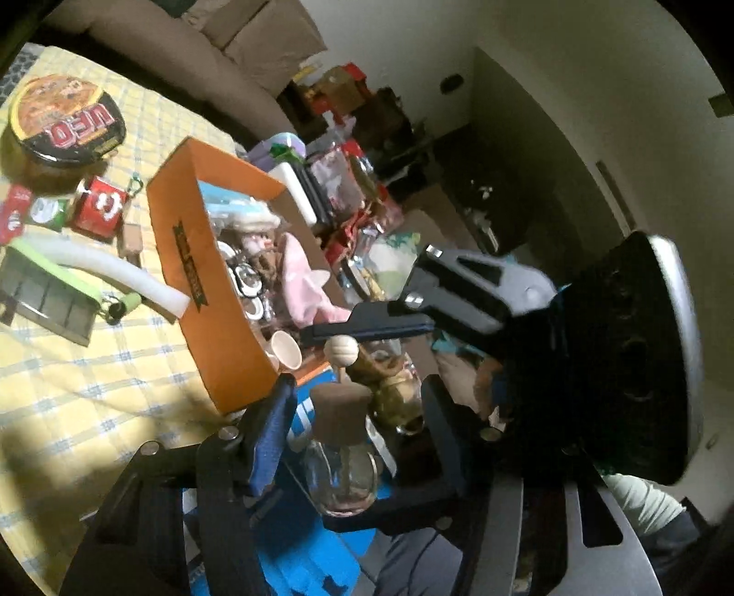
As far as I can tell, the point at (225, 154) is 29.7 cm from the camera.
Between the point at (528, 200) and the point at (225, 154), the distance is 374.6 cm.
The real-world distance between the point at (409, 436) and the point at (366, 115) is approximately 239.3 cm.
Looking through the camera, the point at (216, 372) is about 23.2 cm away.
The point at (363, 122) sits 204.4 cm from the camera.
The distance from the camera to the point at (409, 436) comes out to 58.3 cm.
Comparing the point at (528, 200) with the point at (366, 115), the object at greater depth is the point at (528, 200).
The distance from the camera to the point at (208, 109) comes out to 76.7 cm.
